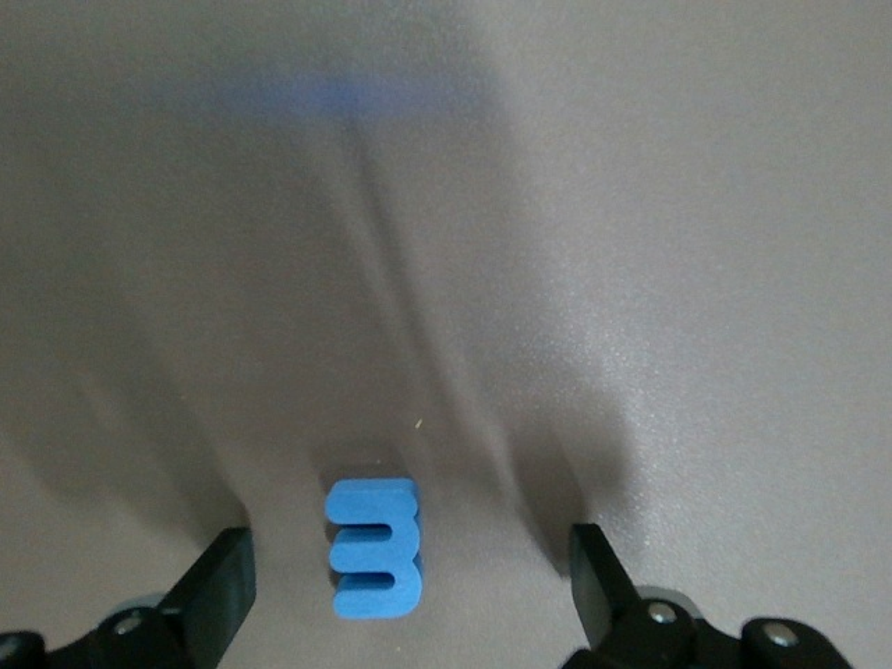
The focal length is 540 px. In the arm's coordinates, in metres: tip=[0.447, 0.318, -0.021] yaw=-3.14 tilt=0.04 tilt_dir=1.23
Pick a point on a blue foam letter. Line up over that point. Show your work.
Blue foam letter: pixel (374, 547)
Where the gripper would land: (413, 533)
Gap right in the image ≈ -0.008 m
Gap up in the image ≈ 0.008 m, after correcting for the viewing angle (in raw pixels, the point is below the landing spot)
Image right, in the arm's axes = (cos(yaw), sin(yaw)) = (cos(-3.14), sin(-3.14)) = (-1.000, -0.002)
Image up, in the arm's axes = (-sin(yaw), cos(yaw)) = (0.002, -1.000)
Move = gap right · image right + gap up · image up = -0.008 · (-1.000, -0.002) + 0.008 · (0.002, -1.000) = (0.008, -0.008) m
Goal = tip + move = (0.447, 0.318) + (0.008, -0.008) = (0.455, 0.310) m
Distance to move = √(0.008² + (-0.008)²) = 0.011 m
Lined up before moving (within 0.02 m)? 0.011 < 0.02, so yes
